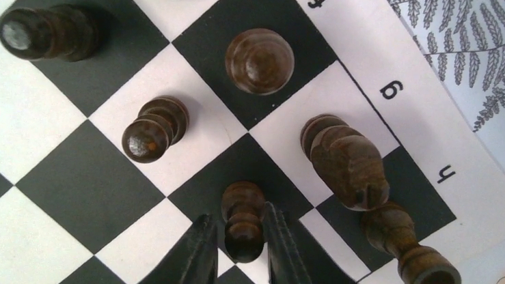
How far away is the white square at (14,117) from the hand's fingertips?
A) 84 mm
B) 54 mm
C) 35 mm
A
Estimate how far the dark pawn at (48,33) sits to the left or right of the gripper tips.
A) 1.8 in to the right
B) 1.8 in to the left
B
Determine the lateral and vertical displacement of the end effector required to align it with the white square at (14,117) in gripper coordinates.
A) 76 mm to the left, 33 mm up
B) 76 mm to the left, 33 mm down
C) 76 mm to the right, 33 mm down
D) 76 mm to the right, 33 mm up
A
